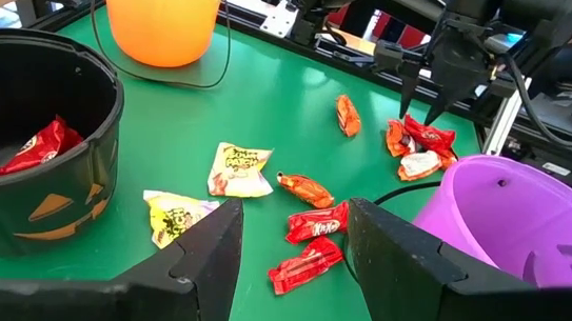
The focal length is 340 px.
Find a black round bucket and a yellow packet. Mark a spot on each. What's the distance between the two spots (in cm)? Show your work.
Black round bucket: pixel (2, 78), depth ≈ 31.3 cm
Yellow packet: pixel (178, 211), depth ≈ 34.0 cm
Difference across the image ≈ 20.2 cm
Depth difference = 34.0 - 31.3 = 2.7 cm
Distance = √(difference across the image² + depth difference²) = √(20.2² + 2.7²) = 20.4 cm
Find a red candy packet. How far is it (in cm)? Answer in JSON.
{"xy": [56, 139], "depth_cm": 32.8}
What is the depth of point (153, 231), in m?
0.34
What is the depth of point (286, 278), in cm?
32.9
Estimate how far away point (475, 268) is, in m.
0.06
